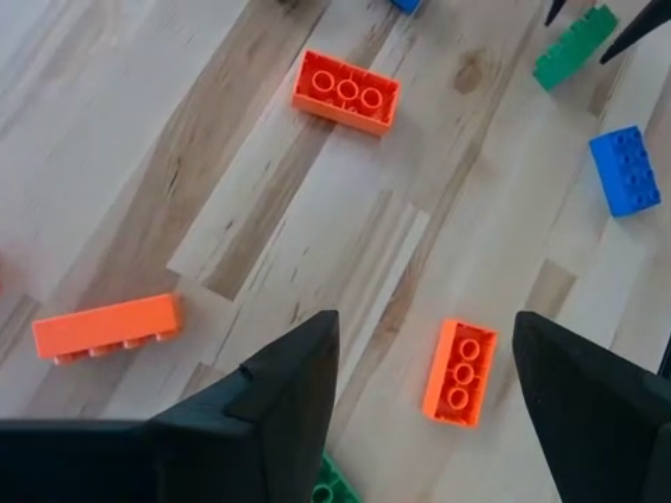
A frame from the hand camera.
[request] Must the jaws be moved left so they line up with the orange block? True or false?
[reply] false
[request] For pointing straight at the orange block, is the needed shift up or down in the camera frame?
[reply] down
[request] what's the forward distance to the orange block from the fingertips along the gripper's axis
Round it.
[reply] 16 centimetres
